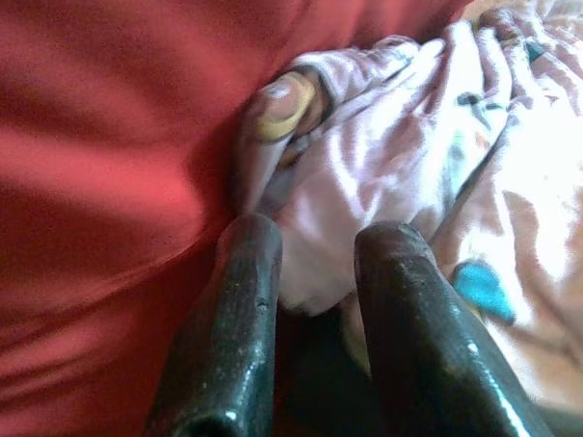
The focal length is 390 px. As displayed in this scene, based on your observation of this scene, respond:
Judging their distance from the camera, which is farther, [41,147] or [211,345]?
[41,147]

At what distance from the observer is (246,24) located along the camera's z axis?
0.603 ft

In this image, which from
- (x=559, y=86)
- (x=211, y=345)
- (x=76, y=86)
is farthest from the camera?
(x=559, y=86)

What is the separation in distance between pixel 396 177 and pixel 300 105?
90 millimetres

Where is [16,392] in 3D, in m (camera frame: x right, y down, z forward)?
(-0.160, 0.101, 0.221)

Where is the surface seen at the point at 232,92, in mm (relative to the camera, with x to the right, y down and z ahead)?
(-34, -72, 221)

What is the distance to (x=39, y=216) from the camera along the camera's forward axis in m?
0.145

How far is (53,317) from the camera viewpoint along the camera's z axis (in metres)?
0.204

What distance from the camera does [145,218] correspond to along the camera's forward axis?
204mm

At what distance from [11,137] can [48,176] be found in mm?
21

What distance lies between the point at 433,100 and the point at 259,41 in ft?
0.636

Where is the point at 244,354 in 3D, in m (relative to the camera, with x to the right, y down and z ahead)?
(-0.007, 0.020, 0.057)

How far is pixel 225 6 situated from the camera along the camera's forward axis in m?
0.162

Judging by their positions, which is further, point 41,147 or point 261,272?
point 41,147

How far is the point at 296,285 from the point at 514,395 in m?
0.237

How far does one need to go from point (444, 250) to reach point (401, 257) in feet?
0.743

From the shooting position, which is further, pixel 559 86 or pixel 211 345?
pixel 559 86

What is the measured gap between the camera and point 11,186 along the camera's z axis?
0.416ft

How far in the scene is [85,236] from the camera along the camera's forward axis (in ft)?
0.574

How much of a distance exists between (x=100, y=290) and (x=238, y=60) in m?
0.150

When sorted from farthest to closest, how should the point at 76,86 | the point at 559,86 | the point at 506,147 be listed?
the point at 559,86
the point at 506,147
the point at 76,86

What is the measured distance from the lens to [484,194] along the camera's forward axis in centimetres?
30.9

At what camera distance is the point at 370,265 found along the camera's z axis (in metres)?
0.088
